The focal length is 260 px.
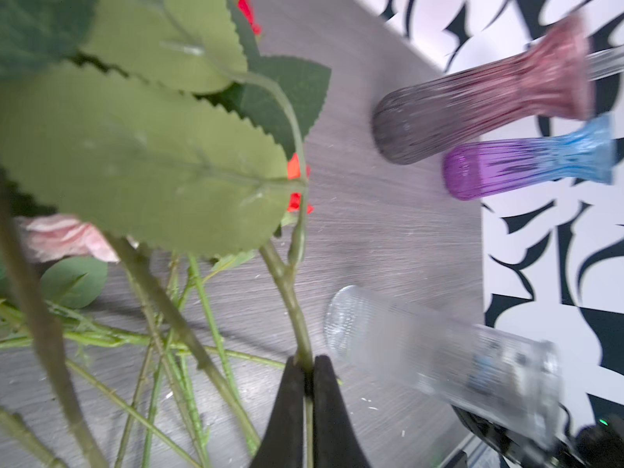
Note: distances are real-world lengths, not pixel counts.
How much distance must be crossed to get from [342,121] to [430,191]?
24.7cm

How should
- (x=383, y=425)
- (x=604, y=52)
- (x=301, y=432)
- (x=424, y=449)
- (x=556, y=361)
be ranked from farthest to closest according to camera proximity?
(x=604, y=52) → (x=424, y=449) → (x=383, y=425) → (x=556, y=361) → (x=301, y=432)

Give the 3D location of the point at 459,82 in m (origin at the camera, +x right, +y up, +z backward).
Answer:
(0.170, 0.165, -0.300)

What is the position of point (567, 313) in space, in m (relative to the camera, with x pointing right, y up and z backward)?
(0.565, -0.165, -0.598)

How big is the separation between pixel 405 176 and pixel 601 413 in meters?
0.62

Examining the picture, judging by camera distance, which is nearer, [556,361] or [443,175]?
[556,361]

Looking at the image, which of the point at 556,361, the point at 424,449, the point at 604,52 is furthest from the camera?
the point at 604,52

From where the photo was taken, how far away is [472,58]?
552mm

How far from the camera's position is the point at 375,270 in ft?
1.28

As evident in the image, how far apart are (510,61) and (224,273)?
13.91 inches

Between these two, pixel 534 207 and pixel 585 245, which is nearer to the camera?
pixel 585 245

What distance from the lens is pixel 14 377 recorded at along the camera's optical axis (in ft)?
0.53

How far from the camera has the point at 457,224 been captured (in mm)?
572

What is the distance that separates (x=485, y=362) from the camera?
217 millimetres

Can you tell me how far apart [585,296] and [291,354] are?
671 millimetres

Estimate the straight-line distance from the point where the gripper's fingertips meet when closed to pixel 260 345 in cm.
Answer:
18.9

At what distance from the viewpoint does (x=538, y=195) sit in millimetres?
638

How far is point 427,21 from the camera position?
0.46 meters

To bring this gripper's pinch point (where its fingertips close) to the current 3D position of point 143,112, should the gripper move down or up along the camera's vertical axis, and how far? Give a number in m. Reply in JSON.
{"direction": "up", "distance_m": 0.071}

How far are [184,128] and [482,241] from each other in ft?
2.49

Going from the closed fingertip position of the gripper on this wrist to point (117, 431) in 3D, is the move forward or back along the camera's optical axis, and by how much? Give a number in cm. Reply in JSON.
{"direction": "forward", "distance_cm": 9.8}

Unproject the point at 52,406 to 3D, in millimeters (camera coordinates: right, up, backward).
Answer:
(-170, -106, -171)

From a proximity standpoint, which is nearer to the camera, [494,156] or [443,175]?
[494,156]

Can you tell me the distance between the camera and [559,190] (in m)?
0.61

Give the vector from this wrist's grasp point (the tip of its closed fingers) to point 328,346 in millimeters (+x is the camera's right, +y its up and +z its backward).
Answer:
(24, -83, -234)

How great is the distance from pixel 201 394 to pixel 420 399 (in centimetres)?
39.2

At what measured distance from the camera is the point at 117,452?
0.19 meters
